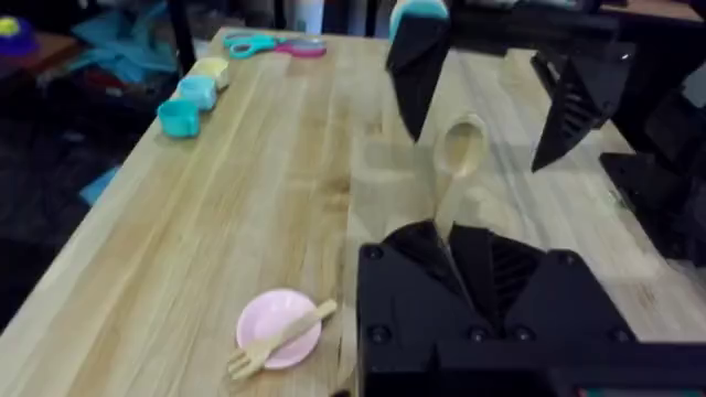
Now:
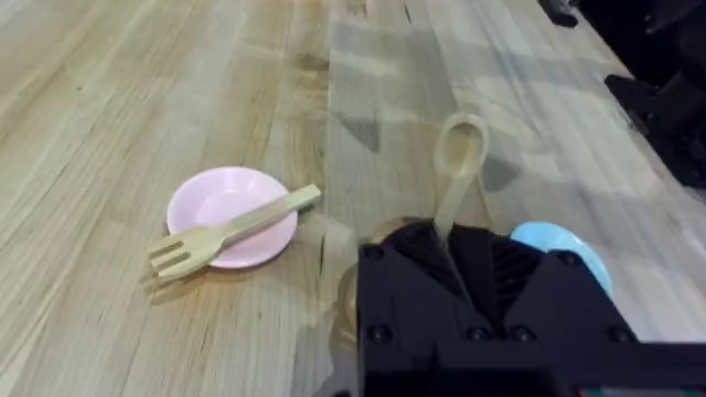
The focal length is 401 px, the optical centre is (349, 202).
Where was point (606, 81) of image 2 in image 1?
[600, 158]
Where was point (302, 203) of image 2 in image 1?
[324, 314]
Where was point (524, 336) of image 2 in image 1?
on the gripper
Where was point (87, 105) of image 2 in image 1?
[185, 250]
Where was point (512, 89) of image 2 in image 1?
[505, 183]
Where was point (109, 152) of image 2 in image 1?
[200, 285]
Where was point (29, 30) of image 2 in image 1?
[147, 196]
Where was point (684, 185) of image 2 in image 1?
[666, 258]
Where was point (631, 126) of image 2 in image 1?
[620, 202]
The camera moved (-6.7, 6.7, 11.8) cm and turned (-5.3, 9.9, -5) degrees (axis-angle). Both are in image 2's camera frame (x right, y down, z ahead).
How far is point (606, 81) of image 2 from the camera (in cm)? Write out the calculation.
Same point in image 1: (600, 158)
Lens distortion: small
Corrected for the turn = (600, 158) rotated by (5.3, -9.9, 5) degrees = (519, 143)
Disparity in x = 519 - 606 = -87 px
Pixels from centre = 519 - 349 = 170 px
Depth = (focal length * move right - pixels from centre * move ahead) / disparity = (401 * (-6.7) - 170 * 11.8) / (-87) = (-2686.7 - 2006) / (-87) = -4692.7 / (-87) = 53.9 cm
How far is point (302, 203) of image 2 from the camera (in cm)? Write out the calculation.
Same point in image 1: (324, 314)
Lens distortion: small
Corrected for the turn = (324, 314) rotated by (5.3, -9.9, 5) degrees = (246, 272)
Disparity in y = 272 - 203 = 69 px
Pixels from centre = 272 - 202 = 70 px
Depth = (focal length * move down - pixels from centre * move ahead) / disparity = (401 * 6.7 - 70 * 11.8) / 69 = (2686.7 - 826) / 69 = 1860.7 / 69 = 27.0 cm
